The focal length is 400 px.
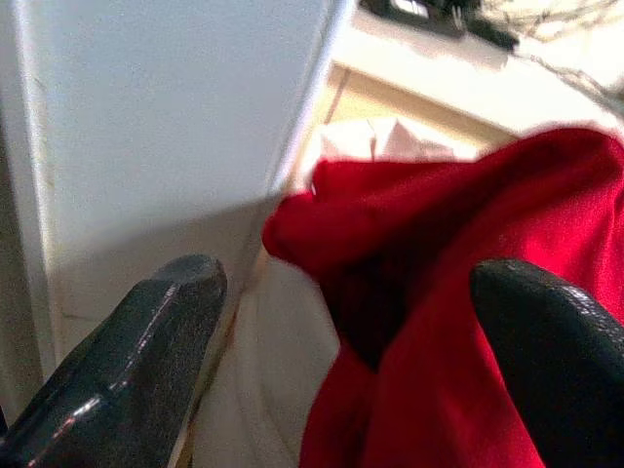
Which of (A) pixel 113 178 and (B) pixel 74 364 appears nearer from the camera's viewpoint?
(B) pixel 74 364

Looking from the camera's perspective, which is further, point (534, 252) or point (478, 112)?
point (478, 112)

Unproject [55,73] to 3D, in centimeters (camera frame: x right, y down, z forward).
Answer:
(-12.2, -7.7, 18.4)

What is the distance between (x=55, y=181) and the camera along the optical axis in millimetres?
224

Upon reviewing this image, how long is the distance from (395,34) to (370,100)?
0.363 ft

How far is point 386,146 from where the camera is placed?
0.40m

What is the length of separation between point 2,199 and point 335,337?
0.653 ft

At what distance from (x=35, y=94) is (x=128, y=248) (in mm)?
110

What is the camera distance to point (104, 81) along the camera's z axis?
0.620 feet

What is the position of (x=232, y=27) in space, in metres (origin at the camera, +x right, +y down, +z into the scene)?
(-0.037, -0.096, 0.178)

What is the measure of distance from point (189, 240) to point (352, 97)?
0.937ft

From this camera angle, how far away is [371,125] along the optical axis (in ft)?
1.18

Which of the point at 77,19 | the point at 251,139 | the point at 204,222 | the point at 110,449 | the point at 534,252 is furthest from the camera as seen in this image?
the point at 204,222

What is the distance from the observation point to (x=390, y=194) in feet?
0.56

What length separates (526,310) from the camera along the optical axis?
0.261ft

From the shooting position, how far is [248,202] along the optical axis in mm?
249

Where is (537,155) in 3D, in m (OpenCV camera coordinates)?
(0.084, -0.031, 0.148)

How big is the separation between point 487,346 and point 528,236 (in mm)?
38

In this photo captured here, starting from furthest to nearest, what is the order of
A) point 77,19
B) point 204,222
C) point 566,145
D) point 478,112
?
1. point 478,112
2. point 204,222
3. point 77,19
4. point 566,145

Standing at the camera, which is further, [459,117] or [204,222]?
[459,117]

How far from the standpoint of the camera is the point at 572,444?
0.07 meters

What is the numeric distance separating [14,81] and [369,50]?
0.33 metres

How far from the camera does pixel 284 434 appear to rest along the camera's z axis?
0.21m
